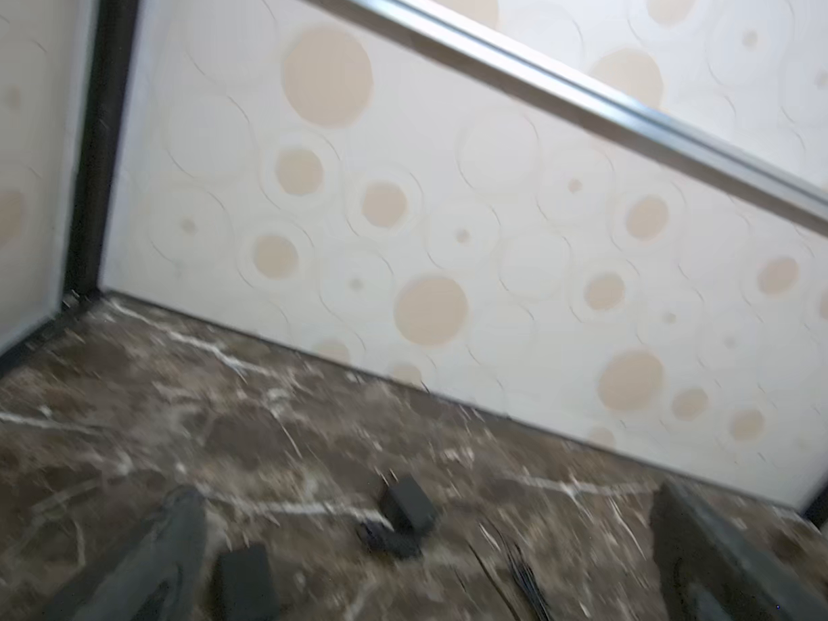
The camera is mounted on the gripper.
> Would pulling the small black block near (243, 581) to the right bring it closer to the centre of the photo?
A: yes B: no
A: yes
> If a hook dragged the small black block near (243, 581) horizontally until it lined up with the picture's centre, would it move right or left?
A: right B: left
A: right
